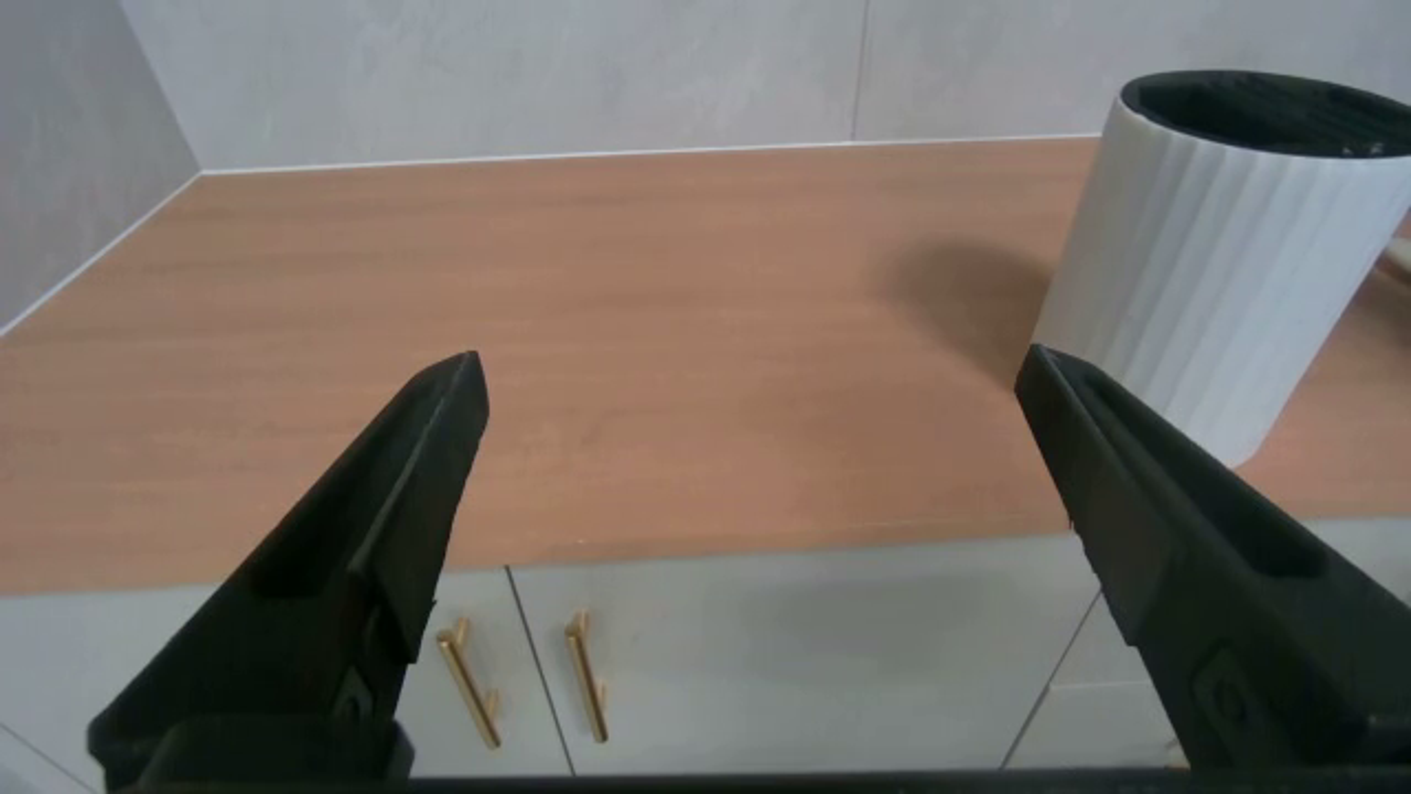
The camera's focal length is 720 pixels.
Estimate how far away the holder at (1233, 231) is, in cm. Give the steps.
Real size ≈ 14.1 cm
Edges: (1101, 147), (1346, 303)
Apparent size = √((1346 - 1101)² + (303 - 147)²) = 290 px
Distance = focal length · real size / apparent size = 720 · 14.1 / 290 = 35.0 cm
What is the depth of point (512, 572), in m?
0.401
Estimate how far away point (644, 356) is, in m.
0.533
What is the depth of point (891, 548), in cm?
40.5
